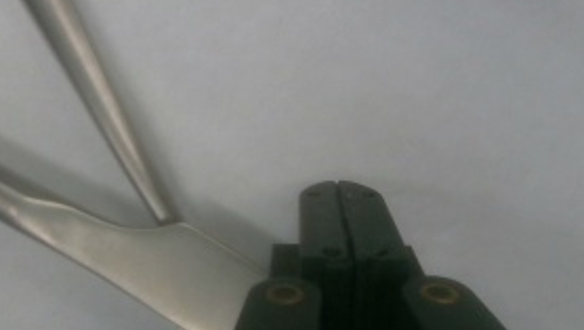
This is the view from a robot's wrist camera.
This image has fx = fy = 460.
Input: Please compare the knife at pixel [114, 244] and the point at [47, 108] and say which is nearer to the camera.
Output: The knife at pixel [114, 244].
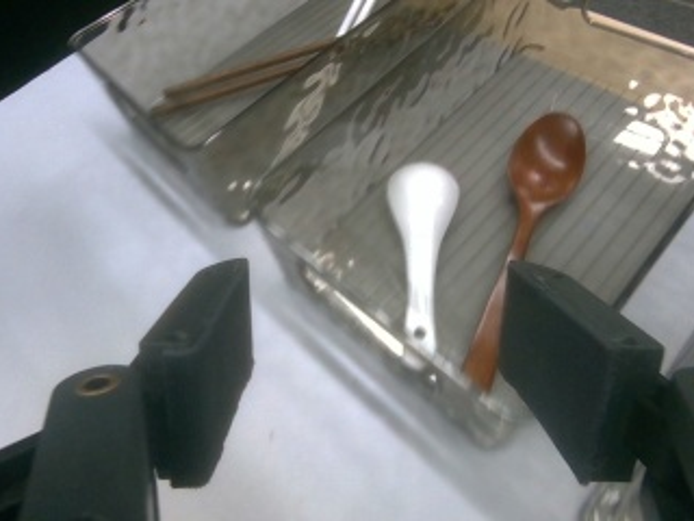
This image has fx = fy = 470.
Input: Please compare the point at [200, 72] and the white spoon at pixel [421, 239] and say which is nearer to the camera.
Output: The white spoon at pixel [421, 239].
